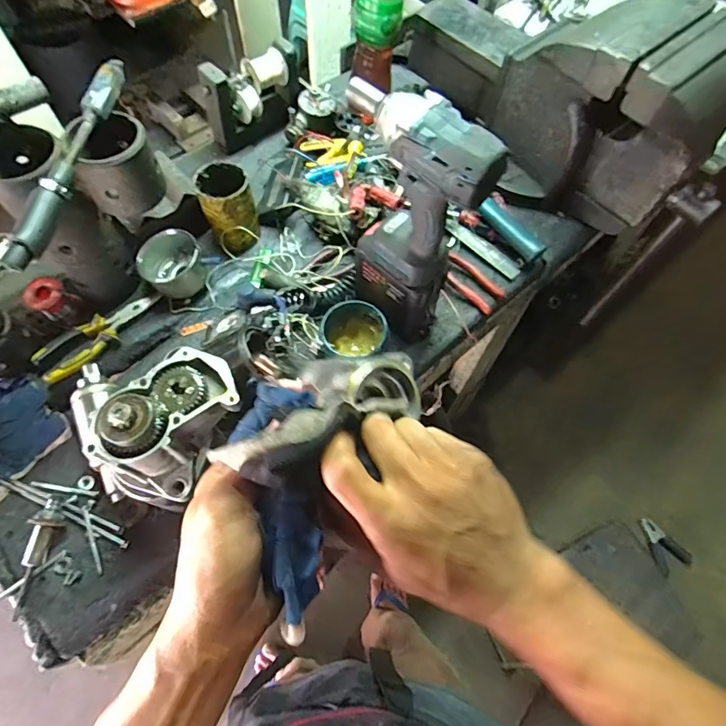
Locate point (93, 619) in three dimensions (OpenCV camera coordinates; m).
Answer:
(-0.307, 0.293, 0.508)

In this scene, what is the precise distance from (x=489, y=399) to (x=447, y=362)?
36.07 inches

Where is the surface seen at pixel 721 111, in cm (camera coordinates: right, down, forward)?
(47.4, -33.2, 58.9)

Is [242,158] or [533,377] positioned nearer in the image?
[242,158]

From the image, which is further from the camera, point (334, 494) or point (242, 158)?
point (242, 158)

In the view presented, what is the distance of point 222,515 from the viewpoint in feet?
0.81

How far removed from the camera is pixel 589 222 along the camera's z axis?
2.498 feet

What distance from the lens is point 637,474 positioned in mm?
1446

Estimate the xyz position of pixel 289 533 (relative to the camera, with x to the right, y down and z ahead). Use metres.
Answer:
(-0.042, 0.098, 0.256)

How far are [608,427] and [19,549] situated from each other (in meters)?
1.55

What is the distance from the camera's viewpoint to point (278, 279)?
0.64 metres

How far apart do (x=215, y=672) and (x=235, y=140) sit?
2.642 feet

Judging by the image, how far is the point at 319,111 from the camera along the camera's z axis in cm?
80.6

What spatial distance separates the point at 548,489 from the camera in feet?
4.85

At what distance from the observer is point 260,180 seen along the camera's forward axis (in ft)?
2.68

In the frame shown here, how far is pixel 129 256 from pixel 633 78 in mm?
705

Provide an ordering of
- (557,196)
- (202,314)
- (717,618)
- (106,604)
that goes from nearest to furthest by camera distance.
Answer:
1. (106,604)
2. (202,314)
3. (557,196)
4. (717,618)

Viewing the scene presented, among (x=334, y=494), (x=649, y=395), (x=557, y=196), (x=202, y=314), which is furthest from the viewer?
(x=649, y=395)

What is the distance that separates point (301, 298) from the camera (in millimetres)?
658

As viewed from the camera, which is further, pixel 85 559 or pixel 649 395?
pixel 649 395

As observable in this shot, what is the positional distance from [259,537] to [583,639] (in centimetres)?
18.4

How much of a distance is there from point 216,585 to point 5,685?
147.3cm

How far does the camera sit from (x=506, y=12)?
1025mm
